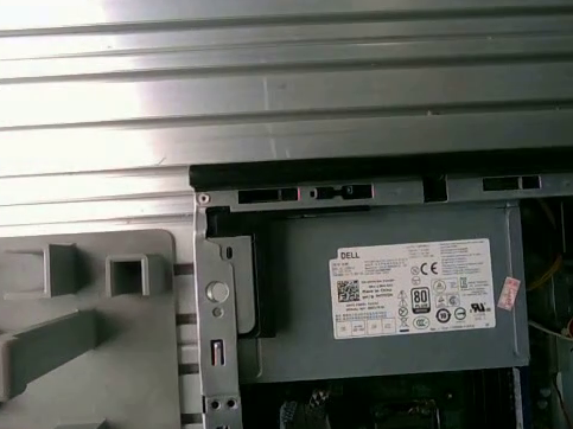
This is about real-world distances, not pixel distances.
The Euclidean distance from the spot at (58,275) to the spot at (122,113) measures 13.8 centimeters.
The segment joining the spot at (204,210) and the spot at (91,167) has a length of 20.6 centimeters.
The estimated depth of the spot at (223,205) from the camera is 21.1 centimeters.
